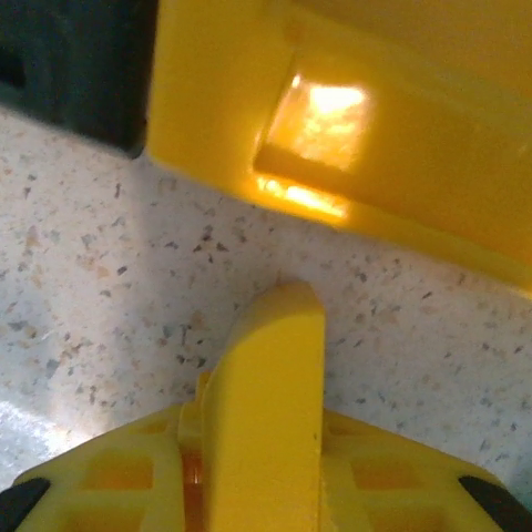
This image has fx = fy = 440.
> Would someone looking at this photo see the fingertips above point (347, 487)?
yes
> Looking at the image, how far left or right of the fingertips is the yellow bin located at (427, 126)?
2 centimetres to the right
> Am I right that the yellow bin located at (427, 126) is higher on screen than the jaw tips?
yes
